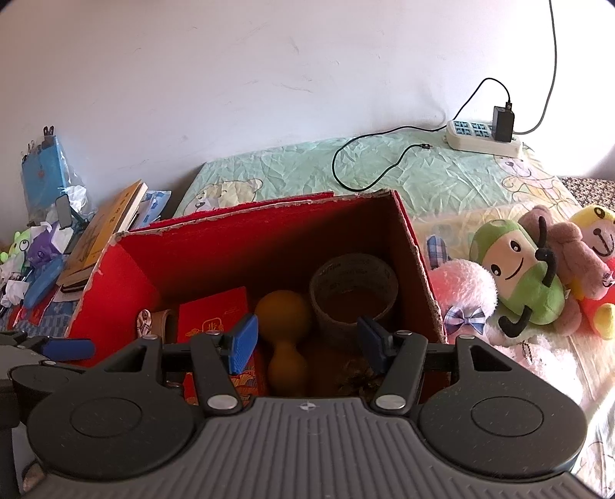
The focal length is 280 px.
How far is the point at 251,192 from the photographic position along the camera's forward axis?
1.667 ft

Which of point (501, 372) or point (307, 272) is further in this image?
point (307, 272)

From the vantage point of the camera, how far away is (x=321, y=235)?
10.46 inches

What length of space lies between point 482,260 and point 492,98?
0.52 m

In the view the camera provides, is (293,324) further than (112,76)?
No

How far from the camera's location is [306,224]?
0.841 feet

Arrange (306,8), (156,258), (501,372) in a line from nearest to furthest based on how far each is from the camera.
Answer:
(501,372), (156,258), (306,8)

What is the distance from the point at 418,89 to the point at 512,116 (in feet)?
0.71

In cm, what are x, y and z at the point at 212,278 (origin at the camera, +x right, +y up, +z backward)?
(-10.9, -3.3, -30.9)

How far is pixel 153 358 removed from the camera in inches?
2.78

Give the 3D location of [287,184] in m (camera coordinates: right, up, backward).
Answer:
(-0.038, 0.115, -0.505)

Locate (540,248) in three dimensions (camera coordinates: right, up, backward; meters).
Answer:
(0.225, 0.000, -0.212)

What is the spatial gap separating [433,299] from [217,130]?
60.4 cm

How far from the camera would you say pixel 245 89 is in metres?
0.53

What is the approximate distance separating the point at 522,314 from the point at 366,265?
0.17 metres

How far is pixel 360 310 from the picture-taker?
11.38 inches

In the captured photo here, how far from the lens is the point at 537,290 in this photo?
210 millimetres

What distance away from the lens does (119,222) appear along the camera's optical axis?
46.7cm

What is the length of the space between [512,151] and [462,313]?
17.43 inches

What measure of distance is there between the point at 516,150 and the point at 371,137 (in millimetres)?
321

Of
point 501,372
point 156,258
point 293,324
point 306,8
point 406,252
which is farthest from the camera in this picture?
point 306,8

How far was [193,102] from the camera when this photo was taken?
0.54m

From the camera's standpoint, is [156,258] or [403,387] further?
[156,258]
